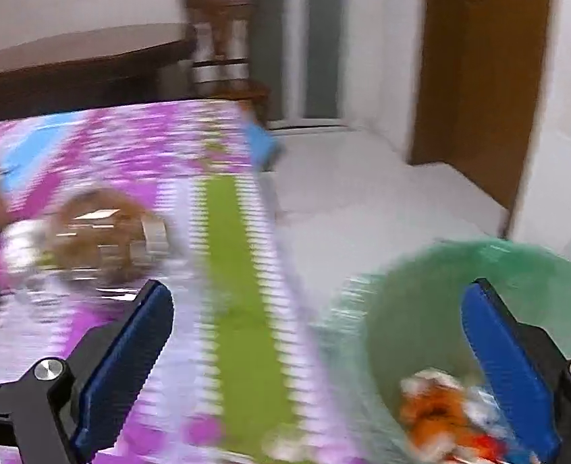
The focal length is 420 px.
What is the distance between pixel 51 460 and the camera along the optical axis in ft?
0.166

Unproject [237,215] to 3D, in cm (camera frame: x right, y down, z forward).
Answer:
(-4.0, -1.4, 35.3)

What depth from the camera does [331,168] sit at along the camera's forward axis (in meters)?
2.177

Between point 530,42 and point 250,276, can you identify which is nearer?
point 250,276

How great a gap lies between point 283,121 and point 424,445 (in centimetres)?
254.6

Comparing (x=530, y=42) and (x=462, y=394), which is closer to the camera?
(x=462, y=394)

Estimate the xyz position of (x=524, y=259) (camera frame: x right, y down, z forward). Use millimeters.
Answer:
(198, 29, 307)

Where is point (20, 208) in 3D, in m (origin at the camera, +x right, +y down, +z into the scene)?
(-0.272, -0.014, 0.365)

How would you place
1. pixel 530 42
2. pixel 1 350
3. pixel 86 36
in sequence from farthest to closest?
pixel 86 36 > pixel 530 42 > pixel 1 350

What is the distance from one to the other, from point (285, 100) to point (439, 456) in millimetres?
2528

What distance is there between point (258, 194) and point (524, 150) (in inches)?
63.86

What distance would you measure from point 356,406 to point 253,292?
3.98 inches

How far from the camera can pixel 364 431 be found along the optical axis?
0.630ft

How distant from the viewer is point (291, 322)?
0.802 ft

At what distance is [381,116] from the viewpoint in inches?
97.81

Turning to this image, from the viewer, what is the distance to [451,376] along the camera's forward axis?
0.307 metres

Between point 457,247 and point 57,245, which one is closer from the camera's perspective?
point 57,245

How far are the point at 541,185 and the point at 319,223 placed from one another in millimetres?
900

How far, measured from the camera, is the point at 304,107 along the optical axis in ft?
8.681

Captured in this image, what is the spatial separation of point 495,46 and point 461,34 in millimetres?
289

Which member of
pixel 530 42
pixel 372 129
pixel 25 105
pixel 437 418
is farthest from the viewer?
pixel 372 129

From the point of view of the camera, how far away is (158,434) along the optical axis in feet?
0.586

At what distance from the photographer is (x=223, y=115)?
608 millimetres
